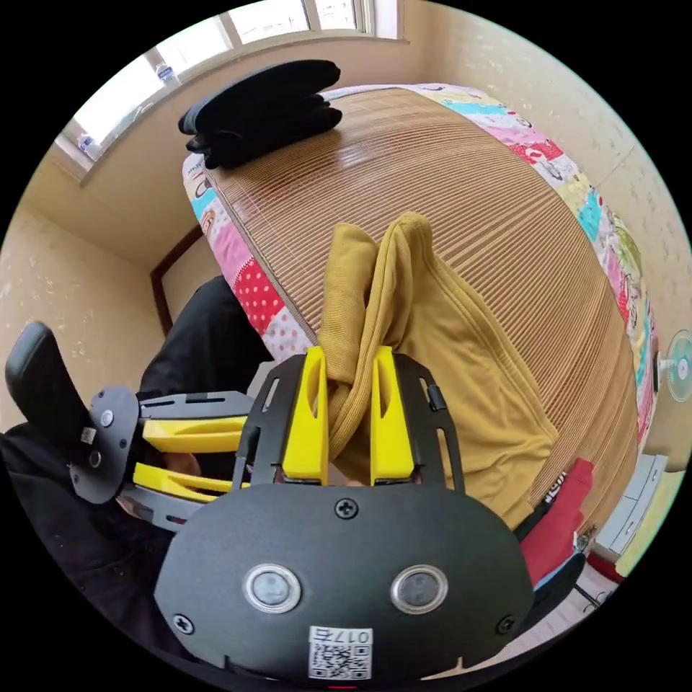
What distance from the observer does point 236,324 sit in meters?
0.360

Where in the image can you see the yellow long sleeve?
(447,360)

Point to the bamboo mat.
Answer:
[489, 188]

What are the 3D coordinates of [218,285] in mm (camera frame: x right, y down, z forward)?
(-275, -146, 370)

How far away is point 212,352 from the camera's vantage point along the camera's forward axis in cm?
34.1

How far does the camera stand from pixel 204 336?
1.094 feet

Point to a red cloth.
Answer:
(566, 512)

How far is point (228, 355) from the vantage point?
14.03 inches

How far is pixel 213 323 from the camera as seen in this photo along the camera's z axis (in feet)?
1.129

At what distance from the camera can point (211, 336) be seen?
34.2cm

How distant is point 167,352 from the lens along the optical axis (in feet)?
1.040

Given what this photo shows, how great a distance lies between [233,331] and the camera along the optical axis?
0.358 meters
